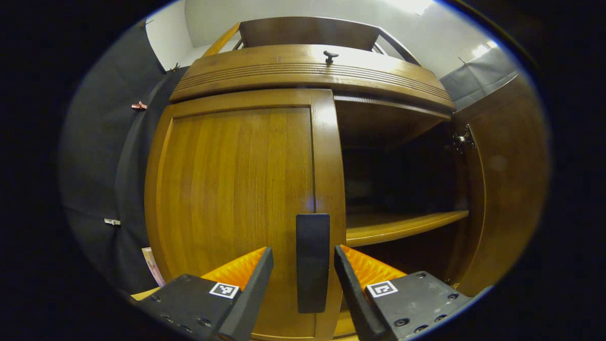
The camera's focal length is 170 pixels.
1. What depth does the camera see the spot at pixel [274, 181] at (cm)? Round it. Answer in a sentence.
From where the picture was taken, the spot at pixel [274, 181] is about 18 centimetres away.
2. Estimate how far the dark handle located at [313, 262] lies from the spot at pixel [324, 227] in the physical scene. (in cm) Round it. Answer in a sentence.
The distance from the spot at pixel [324, 227] to the dark handle located at [313, 262] is 4 centimetres.
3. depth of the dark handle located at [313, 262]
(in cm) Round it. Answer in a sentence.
The dark handle located at [313, 262] is at a depth of 13 centimetres.
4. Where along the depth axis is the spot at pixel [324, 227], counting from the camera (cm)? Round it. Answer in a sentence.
The camera's distance to the spot at pixel [324, 227] comes out to 14 centimetres.
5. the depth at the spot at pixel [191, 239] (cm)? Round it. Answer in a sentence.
Measured from the camera, the spot at pixel [191, 239] is 16 centimetres away.
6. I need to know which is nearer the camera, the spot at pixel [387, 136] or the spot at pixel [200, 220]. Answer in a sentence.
The nearer to the camera, of the spot at pixel [387, 136] and the spot at pixel [200, 220], is the spot at pixel [200, 220].
